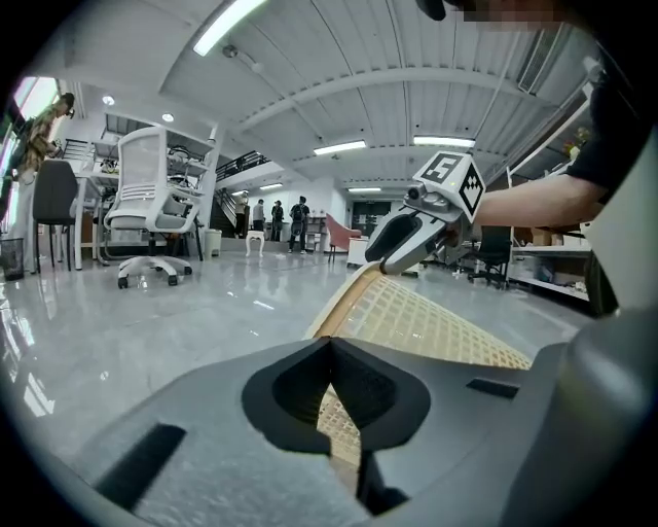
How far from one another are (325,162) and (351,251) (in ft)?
11.586

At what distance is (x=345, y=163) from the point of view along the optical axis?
4.280m

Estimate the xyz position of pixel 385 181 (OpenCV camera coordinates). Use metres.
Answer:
(2.046, -2.785, 5.040)

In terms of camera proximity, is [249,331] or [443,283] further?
[443,283]

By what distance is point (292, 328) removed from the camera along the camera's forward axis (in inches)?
19.41

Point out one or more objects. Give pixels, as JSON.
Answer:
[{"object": "white office chair", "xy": [154, 211]}]

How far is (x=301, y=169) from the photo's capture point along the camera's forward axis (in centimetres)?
481.2

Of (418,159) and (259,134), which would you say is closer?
(259,134)

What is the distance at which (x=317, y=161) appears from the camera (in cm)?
405.3

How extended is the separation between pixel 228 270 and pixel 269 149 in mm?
3915

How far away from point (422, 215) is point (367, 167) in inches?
203.33

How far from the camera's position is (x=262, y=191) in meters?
5.607

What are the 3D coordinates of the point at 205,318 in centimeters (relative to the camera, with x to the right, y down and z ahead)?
(-43.6, 21.1, 44.7)

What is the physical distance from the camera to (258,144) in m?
3.221

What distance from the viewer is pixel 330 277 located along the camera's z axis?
4.732ft

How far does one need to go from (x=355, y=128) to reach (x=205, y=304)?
3.867m

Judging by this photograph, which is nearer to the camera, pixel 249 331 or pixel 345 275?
pixel 249 331

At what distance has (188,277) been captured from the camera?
85.6 centimetres
